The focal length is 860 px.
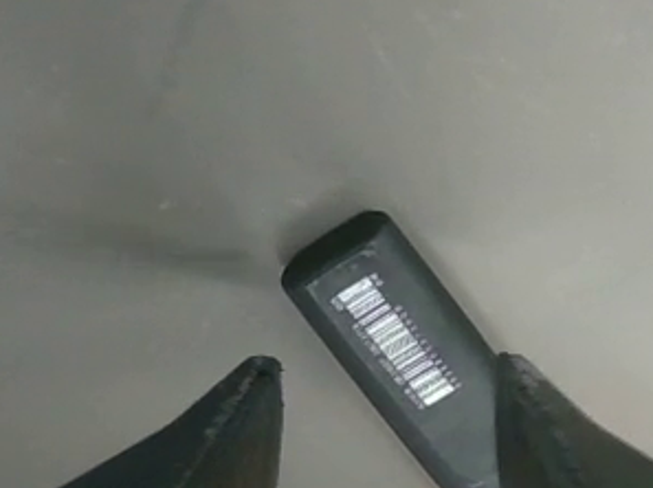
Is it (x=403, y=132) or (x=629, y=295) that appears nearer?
(x=403, y=132)

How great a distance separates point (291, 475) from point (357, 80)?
3.64 inches

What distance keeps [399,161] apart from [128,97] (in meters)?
0.048

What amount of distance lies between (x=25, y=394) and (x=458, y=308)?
0.087m

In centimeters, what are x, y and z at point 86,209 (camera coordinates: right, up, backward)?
(-4.2, 0.6, -15.4)

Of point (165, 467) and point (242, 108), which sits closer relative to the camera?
point (165, 467)

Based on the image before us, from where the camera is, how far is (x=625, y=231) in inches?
6.74

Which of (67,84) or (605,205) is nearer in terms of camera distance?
(67,84)

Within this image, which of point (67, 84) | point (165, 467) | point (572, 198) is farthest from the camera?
point (572, 198)

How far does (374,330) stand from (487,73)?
0.051 m

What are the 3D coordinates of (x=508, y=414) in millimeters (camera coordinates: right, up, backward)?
(26, -24, -121)

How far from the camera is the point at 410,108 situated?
0.152 meters

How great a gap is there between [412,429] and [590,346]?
4.6 centimetres

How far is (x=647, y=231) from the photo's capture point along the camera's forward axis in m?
0.172

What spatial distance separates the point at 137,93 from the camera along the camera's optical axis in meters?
0.145

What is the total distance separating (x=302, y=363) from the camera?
0.177 meters

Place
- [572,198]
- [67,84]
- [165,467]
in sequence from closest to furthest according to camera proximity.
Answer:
[165,467]
[67,84]
[572,198]

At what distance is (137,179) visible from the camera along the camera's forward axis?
0.152m

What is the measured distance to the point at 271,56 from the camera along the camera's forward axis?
0.144 metres

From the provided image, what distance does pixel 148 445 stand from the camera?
10.4cm

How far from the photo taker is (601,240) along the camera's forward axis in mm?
171

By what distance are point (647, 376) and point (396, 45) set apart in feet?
0.329

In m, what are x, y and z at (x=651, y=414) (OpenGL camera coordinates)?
(0.078, -0.041, -0.199)
